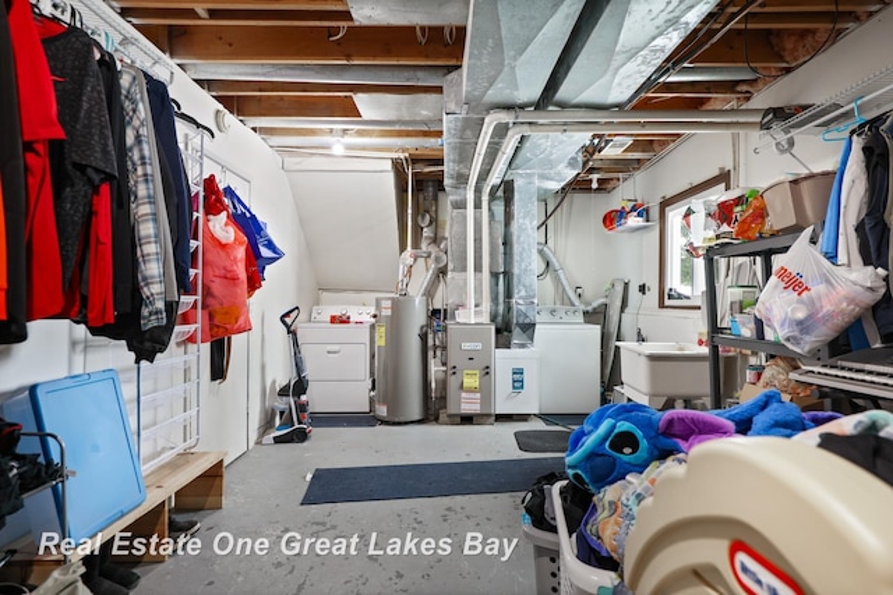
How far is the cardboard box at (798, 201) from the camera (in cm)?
167.4
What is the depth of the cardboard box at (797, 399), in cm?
167.5
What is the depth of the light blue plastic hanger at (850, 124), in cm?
191.5
